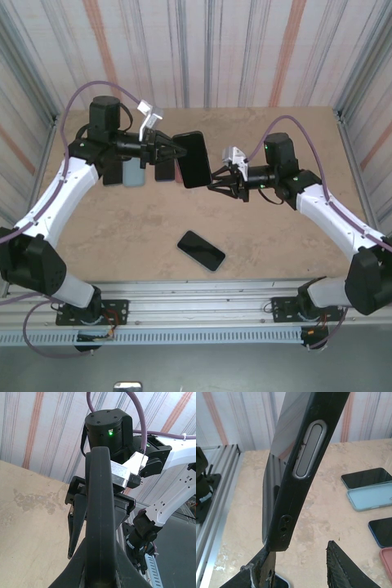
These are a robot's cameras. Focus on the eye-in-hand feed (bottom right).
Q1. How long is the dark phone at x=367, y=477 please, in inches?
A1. 5.9 in

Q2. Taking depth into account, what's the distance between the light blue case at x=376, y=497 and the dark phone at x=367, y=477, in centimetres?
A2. 8.0 cm

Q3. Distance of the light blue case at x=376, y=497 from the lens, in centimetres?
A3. 45.2 cm

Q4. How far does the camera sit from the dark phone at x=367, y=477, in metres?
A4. 0.508 m

